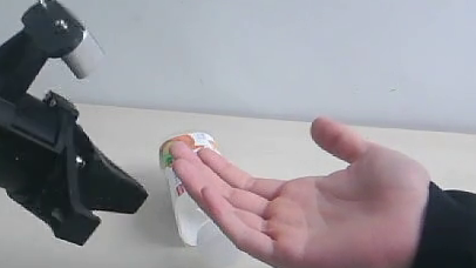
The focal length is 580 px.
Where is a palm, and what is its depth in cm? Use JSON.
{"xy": [345, 226], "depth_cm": 32.1}
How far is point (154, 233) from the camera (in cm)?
57.7
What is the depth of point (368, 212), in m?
0.318
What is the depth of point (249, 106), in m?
0.793
